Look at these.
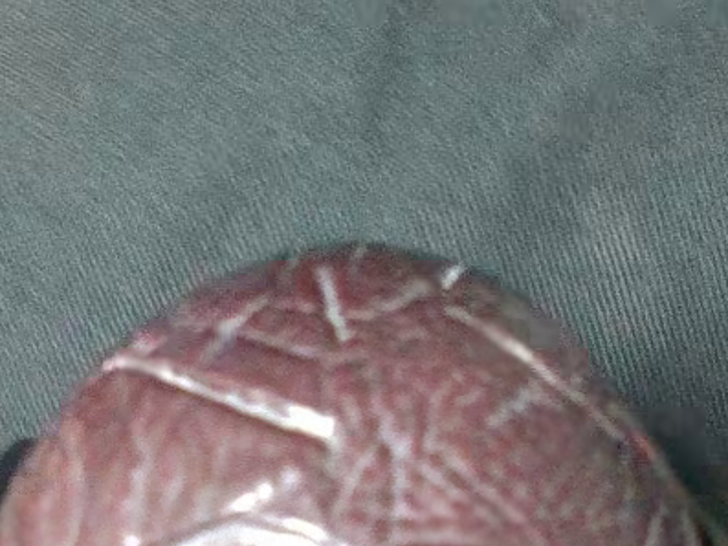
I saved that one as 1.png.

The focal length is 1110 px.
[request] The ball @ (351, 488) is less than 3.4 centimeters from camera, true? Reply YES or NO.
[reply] NO
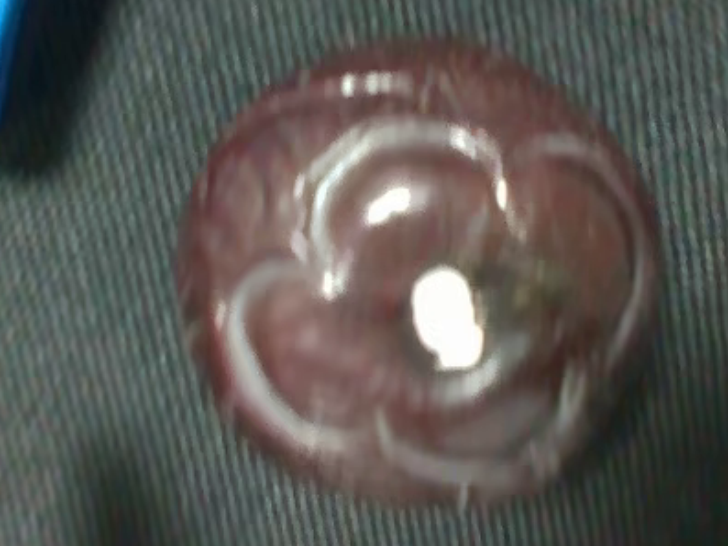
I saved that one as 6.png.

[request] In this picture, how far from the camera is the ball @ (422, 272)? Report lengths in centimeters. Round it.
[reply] 12 centimeters
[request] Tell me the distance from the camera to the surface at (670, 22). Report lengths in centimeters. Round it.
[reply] 16 centimeters
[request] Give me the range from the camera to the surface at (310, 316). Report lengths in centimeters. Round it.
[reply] 12 centimeters
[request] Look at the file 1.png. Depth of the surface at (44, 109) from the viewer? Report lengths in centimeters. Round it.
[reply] 27 centimeters
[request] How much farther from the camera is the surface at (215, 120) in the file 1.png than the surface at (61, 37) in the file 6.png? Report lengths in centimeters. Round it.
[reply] 11 centimeters
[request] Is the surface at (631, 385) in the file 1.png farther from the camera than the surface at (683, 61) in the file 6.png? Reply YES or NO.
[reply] YES
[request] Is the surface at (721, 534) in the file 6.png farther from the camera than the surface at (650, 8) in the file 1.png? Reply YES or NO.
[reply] NO
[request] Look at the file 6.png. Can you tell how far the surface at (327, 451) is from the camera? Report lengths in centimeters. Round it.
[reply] 12 centimeters
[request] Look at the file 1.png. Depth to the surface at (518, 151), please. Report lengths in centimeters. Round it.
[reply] 27 centimeters
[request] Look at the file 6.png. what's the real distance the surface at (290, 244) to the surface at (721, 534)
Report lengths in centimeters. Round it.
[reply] 10 centimeters
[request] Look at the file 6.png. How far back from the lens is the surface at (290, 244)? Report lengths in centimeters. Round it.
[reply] 12 centimeters
